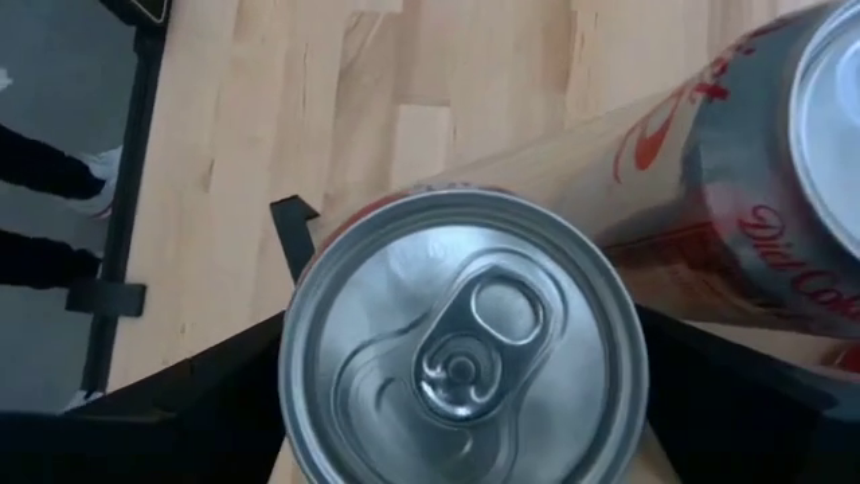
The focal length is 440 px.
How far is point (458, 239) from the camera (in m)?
0.078
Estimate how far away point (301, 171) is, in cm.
34.5
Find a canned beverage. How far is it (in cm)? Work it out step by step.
Position in the image: (464, 358)
Edges: (285, 334), (641, 334)
Size in the image = 641 - 285 = 356 px
Physical size ≈ 6.3 cm
Depth = focal length * physical size / size in the image = 440 * 6.3 / 356 = 7.8 cm
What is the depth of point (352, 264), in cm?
7.8
